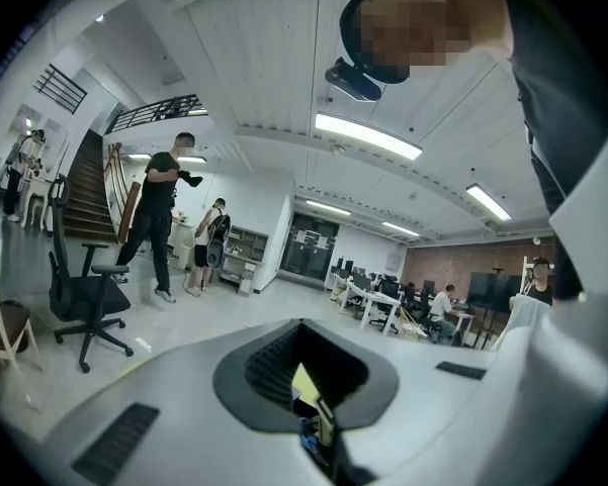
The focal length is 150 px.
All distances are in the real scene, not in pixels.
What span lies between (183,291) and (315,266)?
3434 millimetres

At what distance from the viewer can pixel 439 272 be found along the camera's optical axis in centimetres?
366.2

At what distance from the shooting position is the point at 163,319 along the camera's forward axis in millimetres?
1114

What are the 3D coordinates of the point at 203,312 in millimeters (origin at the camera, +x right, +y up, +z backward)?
(-1258, -879, -1598)

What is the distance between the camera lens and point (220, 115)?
1.536 meters

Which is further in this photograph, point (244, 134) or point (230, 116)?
point (244, 134)

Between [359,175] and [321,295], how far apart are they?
3378 millimetres

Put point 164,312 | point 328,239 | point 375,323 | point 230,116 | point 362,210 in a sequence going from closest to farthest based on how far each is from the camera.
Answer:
point 164,312 → point 230,116 → point 375,323 → point 362,210 → point 328,239

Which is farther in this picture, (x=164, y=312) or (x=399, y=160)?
(x=399, y=160)

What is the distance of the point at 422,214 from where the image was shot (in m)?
3.276

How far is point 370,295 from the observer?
2264 mm

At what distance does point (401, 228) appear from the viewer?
12.330ft

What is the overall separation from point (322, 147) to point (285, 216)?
2.083 metres

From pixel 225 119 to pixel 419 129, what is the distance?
2.481m

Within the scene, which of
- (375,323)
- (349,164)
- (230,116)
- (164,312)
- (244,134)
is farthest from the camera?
(375,323)

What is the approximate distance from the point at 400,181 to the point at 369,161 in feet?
2.877

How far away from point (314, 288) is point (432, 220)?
3851 millimetres

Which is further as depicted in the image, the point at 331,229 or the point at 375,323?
the point at 331,229

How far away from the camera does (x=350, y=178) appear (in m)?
2.875

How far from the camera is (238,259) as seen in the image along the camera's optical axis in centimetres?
274.8

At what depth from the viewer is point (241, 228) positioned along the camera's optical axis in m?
3.007

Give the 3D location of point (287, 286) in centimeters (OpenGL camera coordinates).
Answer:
(-47.3, -128.3, -435.2)

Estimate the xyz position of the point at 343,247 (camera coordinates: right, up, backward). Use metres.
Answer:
(1.182, -0.119, -4.488)
